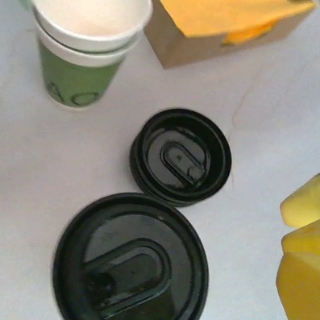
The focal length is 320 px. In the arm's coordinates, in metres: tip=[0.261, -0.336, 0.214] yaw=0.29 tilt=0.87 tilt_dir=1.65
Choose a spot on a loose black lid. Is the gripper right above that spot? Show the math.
Loose black lid: at (181, 156)
Where the gripper would land: (82, 276)
Error right in the image ≈ 0.103 m
Error up in the image ≈ 0.109 m
Image right, in the arm's axes = (cos(yaw), sin(yaw)) = (cos(0.29), sin(0.29)) = (0.958, 0.286)
Image up, in the arm's axes = (-sin(yaw), cos(yaw)) = (-0.286, 0.958)
Move = error right · image right + error up · image up = 0.103 · (0.958, 0.286) + 0.109 · (-0.286, 0.958) = (0.067, 0.134) m
Goal = tip + move = (0.261, -0.336) + (0.067, 0.134) = (0.328, -0.202) m
Length of the move = √(0.067² + 0.134²) = 0.150 m
Lined up (within 0.02 m)? 0.150 ≥ 0.02, so no
